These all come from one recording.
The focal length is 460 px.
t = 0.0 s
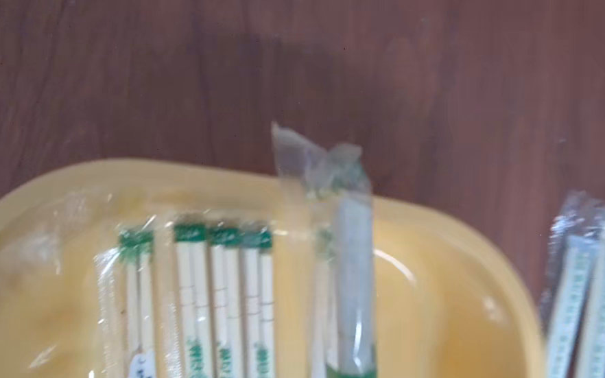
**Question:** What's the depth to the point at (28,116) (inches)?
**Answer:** About 7.3 inches

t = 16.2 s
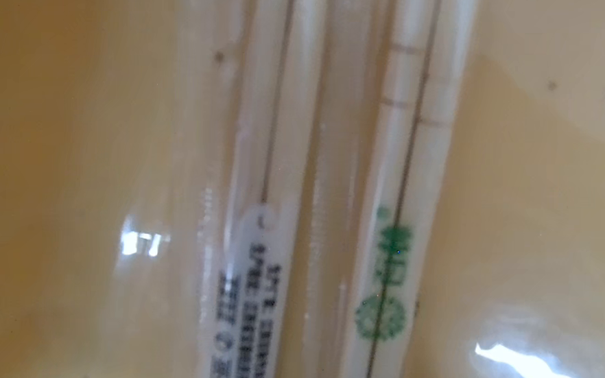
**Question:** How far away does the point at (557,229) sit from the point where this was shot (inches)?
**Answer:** About 2.6 inches

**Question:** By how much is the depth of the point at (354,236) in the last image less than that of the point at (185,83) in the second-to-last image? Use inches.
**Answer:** 4.3 inches

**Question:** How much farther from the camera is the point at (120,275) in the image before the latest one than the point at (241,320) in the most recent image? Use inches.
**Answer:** 4.1 inches

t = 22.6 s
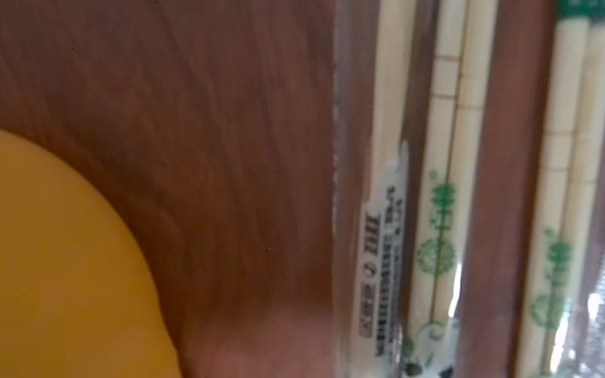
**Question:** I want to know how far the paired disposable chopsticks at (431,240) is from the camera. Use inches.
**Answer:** About 3.8 inches

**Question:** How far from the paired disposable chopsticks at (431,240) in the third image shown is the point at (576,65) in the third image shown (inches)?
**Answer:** About 1.6 inches

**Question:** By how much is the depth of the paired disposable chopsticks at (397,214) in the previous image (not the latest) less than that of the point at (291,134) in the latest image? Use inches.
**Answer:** 1.2 inches

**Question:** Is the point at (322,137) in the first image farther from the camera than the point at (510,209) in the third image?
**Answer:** Yes

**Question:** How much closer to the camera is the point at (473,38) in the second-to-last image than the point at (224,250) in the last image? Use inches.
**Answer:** 2.0 inches

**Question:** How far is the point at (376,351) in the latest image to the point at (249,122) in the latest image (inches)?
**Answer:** About 2.3 inches

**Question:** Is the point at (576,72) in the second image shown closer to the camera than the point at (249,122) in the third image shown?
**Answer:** Yes

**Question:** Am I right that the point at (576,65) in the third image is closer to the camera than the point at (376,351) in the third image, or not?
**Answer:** Yes

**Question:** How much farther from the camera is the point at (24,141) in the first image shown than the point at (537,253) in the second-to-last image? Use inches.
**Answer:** 4.6 inches

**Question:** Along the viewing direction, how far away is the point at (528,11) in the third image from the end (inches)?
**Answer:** About 7.1 inches

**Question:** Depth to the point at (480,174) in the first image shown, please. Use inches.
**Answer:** About 7.2 inches

